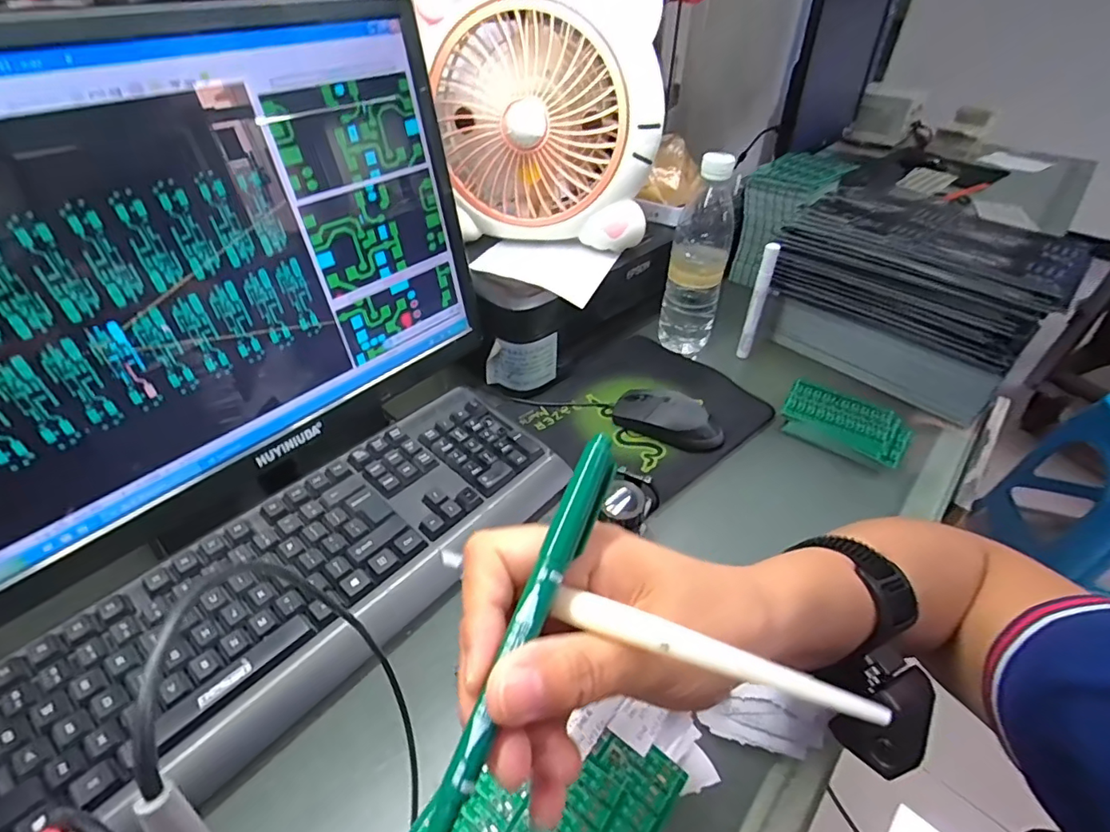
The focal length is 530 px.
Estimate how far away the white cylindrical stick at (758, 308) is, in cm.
62.3
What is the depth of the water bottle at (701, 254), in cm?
62.2
